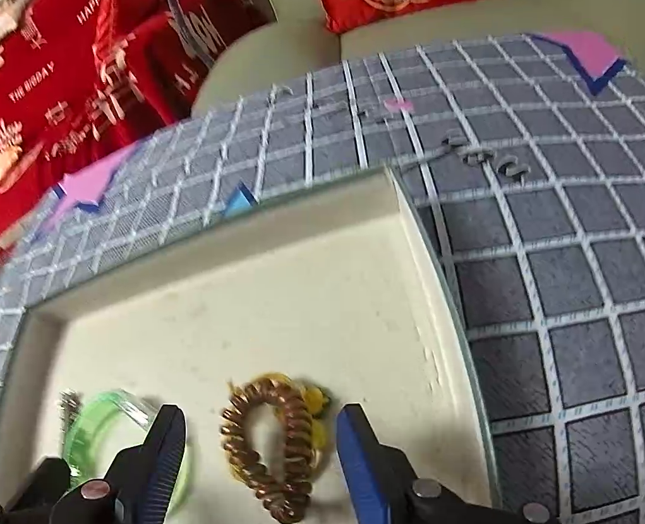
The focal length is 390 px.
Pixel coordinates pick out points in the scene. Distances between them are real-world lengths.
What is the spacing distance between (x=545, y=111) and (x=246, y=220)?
23.0 cm

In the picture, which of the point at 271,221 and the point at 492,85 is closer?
the point at 271,221

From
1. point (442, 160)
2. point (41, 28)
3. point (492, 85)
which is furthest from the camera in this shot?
point (41, 28)

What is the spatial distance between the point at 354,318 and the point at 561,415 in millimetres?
107

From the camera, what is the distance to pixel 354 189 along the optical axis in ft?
0.66

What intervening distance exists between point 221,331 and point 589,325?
7.39 inches

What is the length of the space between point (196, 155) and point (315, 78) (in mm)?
141

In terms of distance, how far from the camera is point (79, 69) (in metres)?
1.15

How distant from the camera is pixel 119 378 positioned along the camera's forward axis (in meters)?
0.20

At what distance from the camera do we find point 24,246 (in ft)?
1.29

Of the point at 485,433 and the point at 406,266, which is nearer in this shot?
the point at 485,433

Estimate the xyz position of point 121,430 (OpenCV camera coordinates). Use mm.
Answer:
(-110, 93, 180)

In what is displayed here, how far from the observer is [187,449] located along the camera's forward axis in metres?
0.16

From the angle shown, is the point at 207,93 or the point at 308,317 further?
the point at 207,93

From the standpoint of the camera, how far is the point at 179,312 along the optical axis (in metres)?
0.22

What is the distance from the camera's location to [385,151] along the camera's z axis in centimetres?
25.5

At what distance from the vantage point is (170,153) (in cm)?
36.6

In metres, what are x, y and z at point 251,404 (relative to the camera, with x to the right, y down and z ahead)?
(-0.029, 0.059, 0.151)

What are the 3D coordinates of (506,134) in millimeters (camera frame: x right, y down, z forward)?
(127, -89, 233)

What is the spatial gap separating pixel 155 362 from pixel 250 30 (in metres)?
1.24

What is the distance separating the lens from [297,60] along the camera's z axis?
1.948ft

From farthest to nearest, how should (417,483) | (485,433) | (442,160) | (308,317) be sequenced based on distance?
(442,160) > (308,317) > (485,433) > (417,483)

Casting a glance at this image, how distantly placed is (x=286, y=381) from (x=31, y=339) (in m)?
0.22
